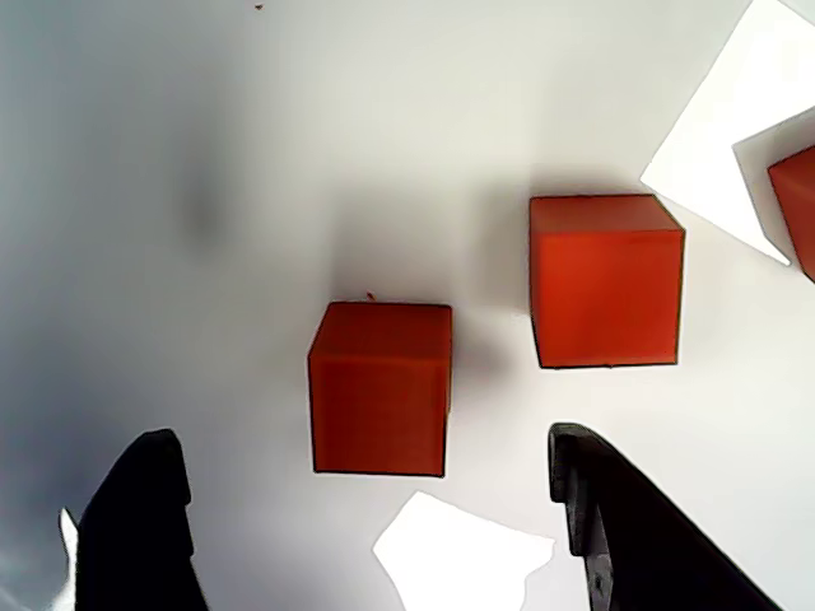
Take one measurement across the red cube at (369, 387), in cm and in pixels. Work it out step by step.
Physical size ≈ 2.3 cm
Edge pixels: (310, 385), (450, 391)
Size in the image = √((450 - 310)² + (391 - 385)²) = 140 px
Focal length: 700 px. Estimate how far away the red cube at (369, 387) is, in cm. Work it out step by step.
Distance = focal length · physical size / size in the image = 700 · 2.3 / 140 = 11.5 cm
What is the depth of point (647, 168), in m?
0.12
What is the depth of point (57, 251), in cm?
12.7
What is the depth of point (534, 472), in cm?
14.0
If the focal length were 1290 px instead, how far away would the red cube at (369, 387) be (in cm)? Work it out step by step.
Distance = focal length · physical size / size in the image = 1290 · 2.3 / 140 = 21.2 cm
